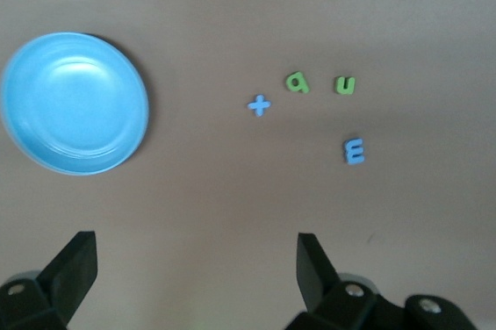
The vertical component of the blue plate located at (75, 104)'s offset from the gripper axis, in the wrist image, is 6 cm up.
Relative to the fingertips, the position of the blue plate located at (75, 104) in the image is higher.
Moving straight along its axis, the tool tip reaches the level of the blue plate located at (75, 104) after 32 cm.
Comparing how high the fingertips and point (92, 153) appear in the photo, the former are lower.
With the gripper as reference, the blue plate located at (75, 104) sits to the left.
